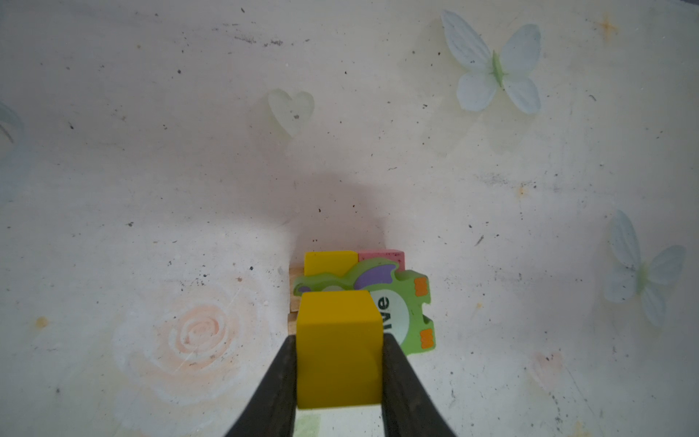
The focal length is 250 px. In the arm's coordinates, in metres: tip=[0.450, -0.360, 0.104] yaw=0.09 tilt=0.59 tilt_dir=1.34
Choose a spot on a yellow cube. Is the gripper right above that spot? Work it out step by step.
Yellow cube: at (338, 322)
Where the gripper would land: (339, 352)
Gap right in the image ≈ -0.002 m
Gap up in the image ≈ 0.013 m
Image right, in the arm's axes = (cos(yaw), sin(yaw)) = (cos(0.09), sin(0.09)) = (0.996, 0.090)
Image up, in the arm's axes = (-sin(yaw), cos(yaw)) = (-0.090, 0.996)
Move = gap right · image right + gap up · image up = -0.002 · (0.996, 0.090) + 0.013 · (-0.090, 0.996) = (-0.003, 0.013) m
Goal = tip + move = (0.450, -0.360) + (-0.003, 0.013) = (0.447, -0.347) m
Distance to move = √((-0.003)² + 0.013²) = 0.013 m
Lined up (within 0.02 m)? 0.013 < 0.02, so yes
